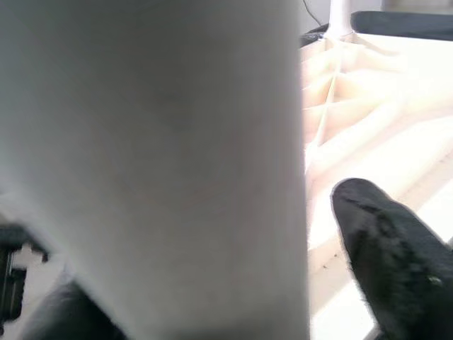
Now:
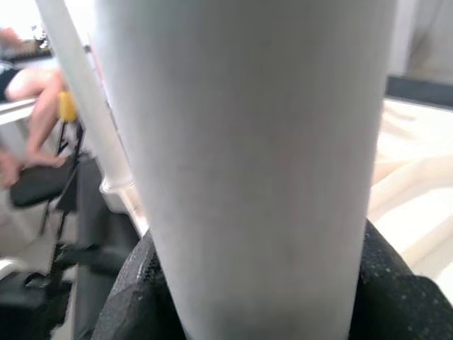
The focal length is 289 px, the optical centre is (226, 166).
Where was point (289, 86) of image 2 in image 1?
out of view
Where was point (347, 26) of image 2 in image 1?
out of view
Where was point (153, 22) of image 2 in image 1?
out of view
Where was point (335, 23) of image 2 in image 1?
out of view
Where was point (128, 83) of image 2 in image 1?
out of view
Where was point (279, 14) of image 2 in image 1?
out of view
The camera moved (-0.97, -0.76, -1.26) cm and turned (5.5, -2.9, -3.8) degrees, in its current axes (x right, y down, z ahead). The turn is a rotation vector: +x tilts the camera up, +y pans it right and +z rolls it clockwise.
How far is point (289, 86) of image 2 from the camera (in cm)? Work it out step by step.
In image 1: out of view, so can't triangulate
Estimated depth: about 3.9 cm
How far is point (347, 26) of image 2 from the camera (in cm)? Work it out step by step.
In image 1: out of view, so can't triangulate
Estimated depth: about 3.8 cm
